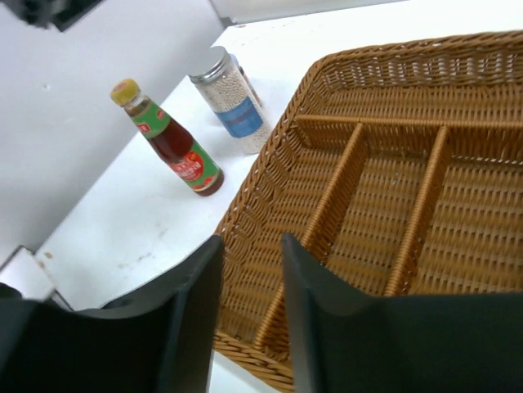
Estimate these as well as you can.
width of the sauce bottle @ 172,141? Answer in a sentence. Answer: The estimated width of the sauce bottle @ 172,141 is 4.5 cm.
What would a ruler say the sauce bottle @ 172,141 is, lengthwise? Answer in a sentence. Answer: Tip to tip, the sauce bottle @ 172,141 measures about 19.0 cm.
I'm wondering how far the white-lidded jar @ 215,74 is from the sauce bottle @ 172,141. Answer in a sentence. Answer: In the real scene, the sauce bottle @ 172,141 and the white-lidded jar @ 215,74 are separated by 9.9 cm, point to point.
